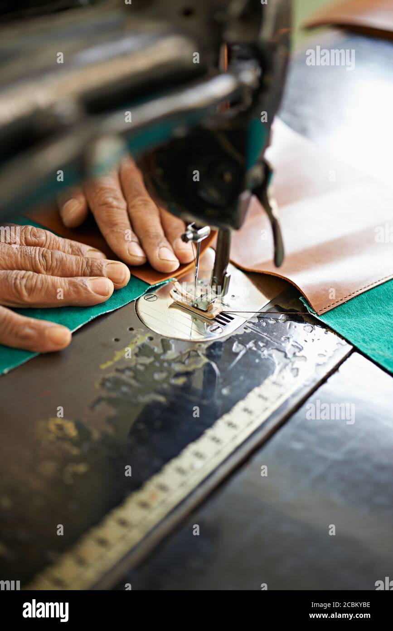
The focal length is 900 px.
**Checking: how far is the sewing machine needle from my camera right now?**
approx. 19.5 inches

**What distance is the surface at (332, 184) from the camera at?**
approx. 23.9 inches

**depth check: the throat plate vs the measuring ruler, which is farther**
the throat plate

